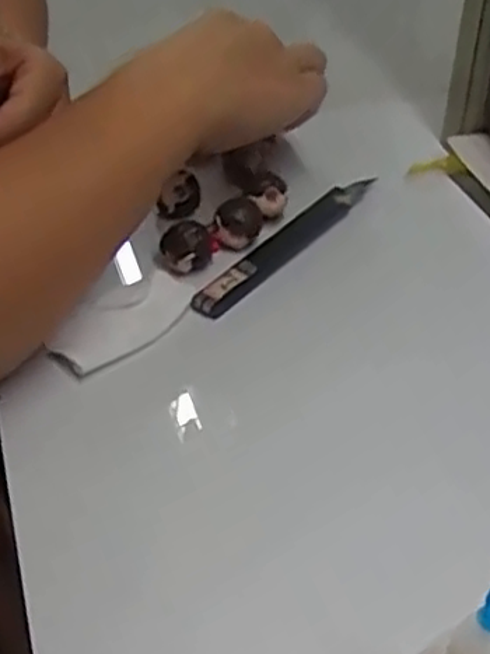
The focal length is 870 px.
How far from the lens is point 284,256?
0.432m

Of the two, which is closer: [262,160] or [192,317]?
[192,317]

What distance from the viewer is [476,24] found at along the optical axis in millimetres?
466

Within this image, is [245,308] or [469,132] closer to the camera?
[245,308]

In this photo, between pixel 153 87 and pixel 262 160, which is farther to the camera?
pixel 262 160

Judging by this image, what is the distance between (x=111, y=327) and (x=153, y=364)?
25 millimetres

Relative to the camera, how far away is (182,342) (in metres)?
0.396

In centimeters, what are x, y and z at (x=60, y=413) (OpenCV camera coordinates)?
(-7.9, 3.7, 37.3)

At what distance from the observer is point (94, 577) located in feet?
1.425

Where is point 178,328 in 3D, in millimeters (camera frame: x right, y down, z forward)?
(-30, 1, 394)

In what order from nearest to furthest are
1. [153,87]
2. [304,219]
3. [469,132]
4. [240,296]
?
1. [153,87]
2. [240,296]
3. [304,219]
4. [469,132]

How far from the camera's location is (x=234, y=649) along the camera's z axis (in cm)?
47.6

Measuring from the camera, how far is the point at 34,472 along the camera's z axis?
38.7cm

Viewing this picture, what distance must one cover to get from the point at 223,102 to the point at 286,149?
0.411 ft

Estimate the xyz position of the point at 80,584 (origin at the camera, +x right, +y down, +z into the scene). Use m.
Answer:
(-0.081, 0.127, 0.432)

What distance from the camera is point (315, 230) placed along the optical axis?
44.8cm

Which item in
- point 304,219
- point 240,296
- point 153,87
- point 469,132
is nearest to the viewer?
point 153,87

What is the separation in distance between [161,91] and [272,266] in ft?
0.343

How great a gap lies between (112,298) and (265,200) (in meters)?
0.102

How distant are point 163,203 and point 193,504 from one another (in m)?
0.153

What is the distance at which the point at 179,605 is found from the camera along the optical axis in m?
0.459

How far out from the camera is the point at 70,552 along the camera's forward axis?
421 mm

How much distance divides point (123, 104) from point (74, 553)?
0.215m
